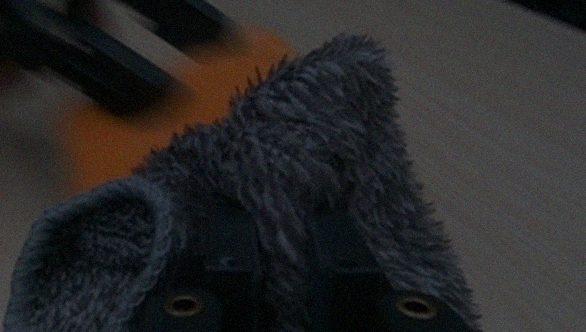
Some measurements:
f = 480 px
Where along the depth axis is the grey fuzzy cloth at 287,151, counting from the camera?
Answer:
The grey fuzzy cloth at 287,151 appears at a camera distance of 9.1 centimeters.
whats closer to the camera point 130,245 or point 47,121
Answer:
Weighing point 130,245 against point 47,121 for camera distance, the nearer is point 130,245.
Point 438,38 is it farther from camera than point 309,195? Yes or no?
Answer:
Yes.
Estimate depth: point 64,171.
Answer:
Point 64,171 sits 25.8 centimeters from the camera.
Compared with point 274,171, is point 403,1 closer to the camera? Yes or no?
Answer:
No.
